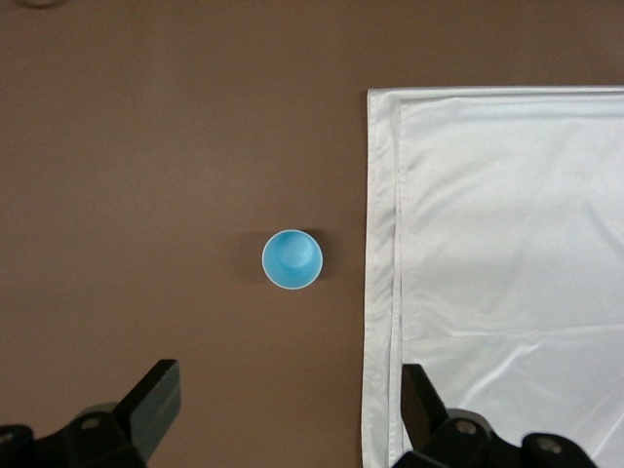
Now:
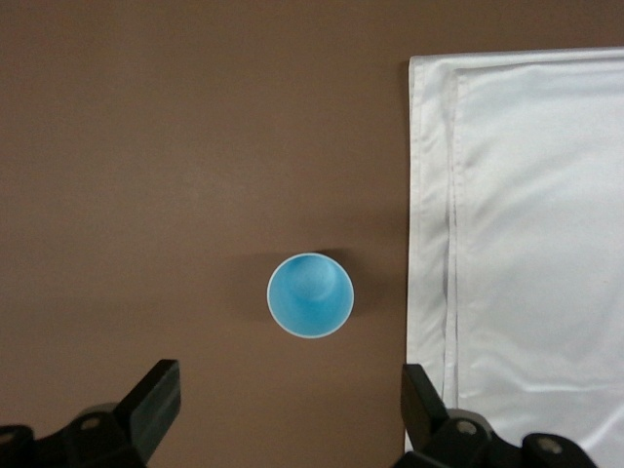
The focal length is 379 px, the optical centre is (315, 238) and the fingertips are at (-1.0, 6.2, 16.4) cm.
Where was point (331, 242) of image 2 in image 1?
[308, 223]
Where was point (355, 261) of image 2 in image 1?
[325, 237]
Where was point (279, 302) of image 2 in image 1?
[271, 266]
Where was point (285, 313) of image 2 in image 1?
[274, 273]
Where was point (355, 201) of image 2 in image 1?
[327, 193]
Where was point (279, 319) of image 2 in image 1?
[270, 276]
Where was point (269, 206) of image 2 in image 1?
[263, 196]
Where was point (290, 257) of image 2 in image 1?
[278, 232]
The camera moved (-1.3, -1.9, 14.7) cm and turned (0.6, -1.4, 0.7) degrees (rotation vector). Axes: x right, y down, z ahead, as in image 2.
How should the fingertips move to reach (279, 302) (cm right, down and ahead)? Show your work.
Match in image 1: (271, 266)
Lens distortion: small
Corrected for the turn = (271, 266) rotated by (-0.6, 1.4, -0.7) degrees = (281, 270)
Shift in y = 270 - 302 = -32 px
Pixels from centre = 270 - 238 = 32 px
Depth = (focal length × move down - pixels from centre × move ahead) / shift = (379 × (-1.9) - 32 × 14.7) / (-32) = (-720.1 - 470.4) / (-32) = -1190.5 / (-32) = 37.2 cm
Right of the camera = (x - centre x) × depth / focal length = (279 - 315) × 37.2 / 379 = -3.5 cm
Down from the camera = (y - centre y) × depth / focal length = (302 - 238) × 37.2 / 379 = 6.3 cm
Offset = (right, down, depth) - fingertips = (-3.5, 6.3, 37.2) - (-1.0, 6.2, 16.4) = (-2.5, 0.1, 20.8) cm
Between the fingers? no
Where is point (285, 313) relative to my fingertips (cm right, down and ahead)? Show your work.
Match in image 1: (274, 273)
Lens distortion: small
Corrected for the turn = (274, 273) rotated by (-0.6, 1.4, -0.7) degrees = (284, 277)
Shift in y = 277 - 313 = -36 px
Pixels from centre = 277 - 238 = 39 px
Depth = (focal length × move down - pixels from centre × move ahead) / shift = (379 × (-1.9) - 39 × 14.7) / (-36) = (-720.1 - 573.3) / (-36) = -1293.4 / (-36) = 35.9 cm
Right of the camera = (x - centre x) × depth / focal length = (285 - 315) × 35.9 / 379 = -2.8 cm
Down from the camera = (y - centre y) × depth / focal length = (313 - 238) × 35.9 / 379 = 7.1 cm
Offset = (right, down, depth) - fingertips = (-2.8, 7.1, 35.9) - (-1.0, 6.2, 16.4) = (-1.8, 0.9, 19.5) cm
Between the fingers? no
